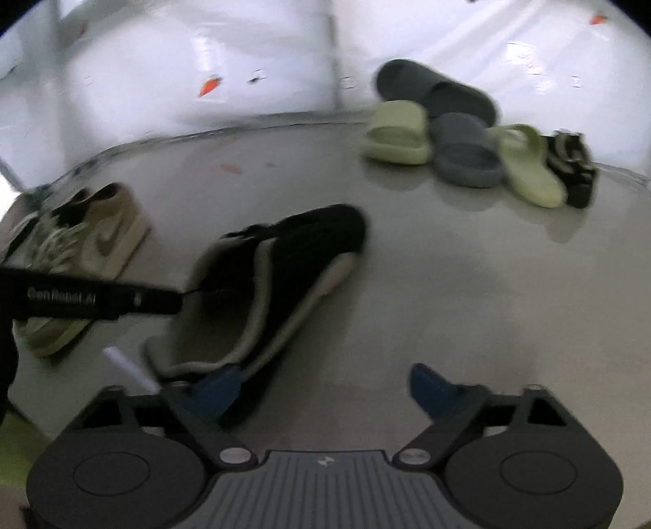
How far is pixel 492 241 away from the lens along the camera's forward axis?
307 mm

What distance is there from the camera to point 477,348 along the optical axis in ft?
0.737

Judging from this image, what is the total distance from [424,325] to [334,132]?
471 millimetres

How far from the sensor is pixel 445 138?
38.3 centimetres

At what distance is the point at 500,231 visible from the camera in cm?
31.7

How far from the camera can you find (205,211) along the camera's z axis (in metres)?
0.391

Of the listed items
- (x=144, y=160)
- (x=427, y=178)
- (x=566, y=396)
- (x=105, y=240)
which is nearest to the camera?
(x=566, y=396)

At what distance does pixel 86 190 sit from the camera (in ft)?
1.104

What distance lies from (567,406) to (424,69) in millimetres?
612

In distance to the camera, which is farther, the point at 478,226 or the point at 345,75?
the point at 345,75

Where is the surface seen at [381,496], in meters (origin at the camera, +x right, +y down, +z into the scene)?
(0.010, 0.036, 0.044)

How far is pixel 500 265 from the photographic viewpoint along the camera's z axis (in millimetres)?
282

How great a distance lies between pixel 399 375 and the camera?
0.714ft

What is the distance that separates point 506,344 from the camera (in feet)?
0.733

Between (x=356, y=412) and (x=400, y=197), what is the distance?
0.279 meters

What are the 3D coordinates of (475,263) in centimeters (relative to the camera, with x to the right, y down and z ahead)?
(15.4, -3.1, 28.7)

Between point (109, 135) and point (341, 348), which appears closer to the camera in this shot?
point (341, 348)

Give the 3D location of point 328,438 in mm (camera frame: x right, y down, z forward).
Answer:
(1, 99, 191)

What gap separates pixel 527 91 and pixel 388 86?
31.3cm

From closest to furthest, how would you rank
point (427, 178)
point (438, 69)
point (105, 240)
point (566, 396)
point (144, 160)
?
1. point (566, 396)
2. point (105, 240)
3. point (427, 178)
4. point (438, 69)
5. point (144, 160)

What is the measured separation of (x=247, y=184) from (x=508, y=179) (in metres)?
0.395

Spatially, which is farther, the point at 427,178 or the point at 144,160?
the point at 144,160

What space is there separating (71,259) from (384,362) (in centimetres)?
34.0
